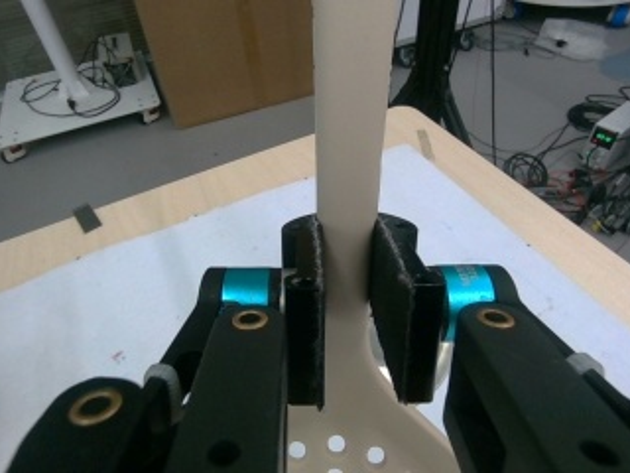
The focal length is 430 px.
camera to the handle @ column 355, row 119 distance pls
Round it.
about 9 cm
Tell me the distance between the camera and point column 402, row 302. Round it.
about 8 cm
Relative to the camera, is point column 50, row 318 farther off than point column 510, row 129?
no
depth from camera for point column 158, row 113
Round it.
about 184 cm
